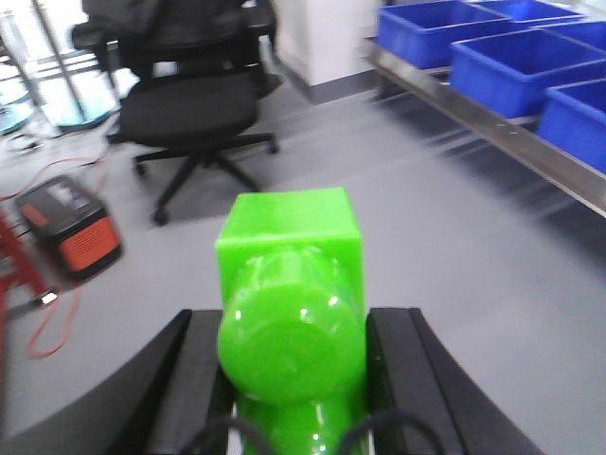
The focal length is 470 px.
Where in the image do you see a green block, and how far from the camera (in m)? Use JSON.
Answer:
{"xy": [290, 252], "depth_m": 0.102}

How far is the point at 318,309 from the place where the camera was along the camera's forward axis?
0.092 m

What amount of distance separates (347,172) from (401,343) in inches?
74.35

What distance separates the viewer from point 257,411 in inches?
3.91

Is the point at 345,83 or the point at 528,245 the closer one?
the point at 528,245

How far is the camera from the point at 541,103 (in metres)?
1.520

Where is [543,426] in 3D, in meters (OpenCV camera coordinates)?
(0.614, 0.526, 1.145)

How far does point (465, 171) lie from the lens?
190.9cm

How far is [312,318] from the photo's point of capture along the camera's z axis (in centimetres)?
9.1

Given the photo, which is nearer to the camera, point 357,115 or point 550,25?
point 550,25

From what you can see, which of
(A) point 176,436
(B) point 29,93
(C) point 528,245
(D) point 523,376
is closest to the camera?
(A) point 176,436

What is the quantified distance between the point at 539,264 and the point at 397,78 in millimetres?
926

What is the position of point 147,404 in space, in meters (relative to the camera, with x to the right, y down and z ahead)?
(-0.025, 0.034, 0.082)

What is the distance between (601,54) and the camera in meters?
1.640

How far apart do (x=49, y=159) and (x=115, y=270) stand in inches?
35.85

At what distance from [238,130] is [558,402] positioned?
1219mm

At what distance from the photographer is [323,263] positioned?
102mm

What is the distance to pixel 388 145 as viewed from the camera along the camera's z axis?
209.3 cm
